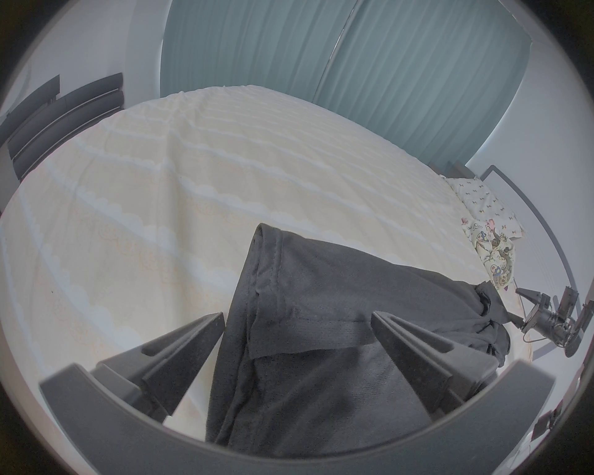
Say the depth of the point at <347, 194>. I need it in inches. 9.2 in
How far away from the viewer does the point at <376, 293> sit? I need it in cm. 13.1 cm
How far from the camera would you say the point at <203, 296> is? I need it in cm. 9.8 cm
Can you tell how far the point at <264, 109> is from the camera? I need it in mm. 409 mm
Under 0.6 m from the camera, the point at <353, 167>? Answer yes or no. yes
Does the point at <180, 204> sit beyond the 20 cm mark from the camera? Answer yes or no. no
